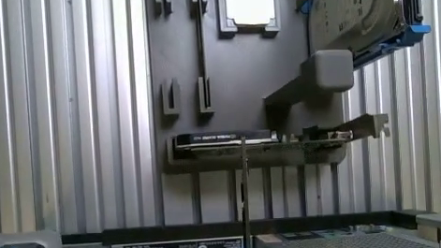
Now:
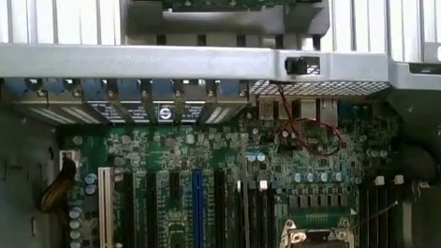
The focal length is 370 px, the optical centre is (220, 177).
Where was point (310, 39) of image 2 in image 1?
[328, 166]
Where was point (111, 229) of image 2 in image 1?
out of view
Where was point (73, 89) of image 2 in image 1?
out of view
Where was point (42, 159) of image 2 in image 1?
out of view
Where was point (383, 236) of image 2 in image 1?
out of view
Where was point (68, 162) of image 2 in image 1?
out of view
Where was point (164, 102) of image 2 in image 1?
out of view
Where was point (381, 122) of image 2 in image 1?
hidden
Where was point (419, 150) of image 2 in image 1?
out of view
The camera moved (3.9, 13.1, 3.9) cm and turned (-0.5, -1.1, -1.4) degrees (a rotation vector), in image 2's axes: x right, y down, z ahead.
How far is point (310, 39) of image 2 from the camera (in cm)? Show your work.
Match in image 1: (328, 166)
Lens distortion: small
With the camera's turn undone = (328, 166) rotated by (0.5, 1.1, 1.4) degrees = (336, 165)
Parallax in y = 165 − 39 = 126 px
Pixels from centre = 165 − 177 = -12 px
Depth = (focal length × move down − pixels from centre × move ahead) ÷ parallax = (370 × 13.1 − (-12) × 3.9) ÷ 126 = (4847 − (-46.8)) ÷ 126 = 4893.8 ÷ 126 = 38.8 cm
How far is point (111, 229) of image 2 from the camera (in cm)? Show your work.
Match in image 1: out of view, so can't triangulate
Estimated depth ≈ 32.4 cm
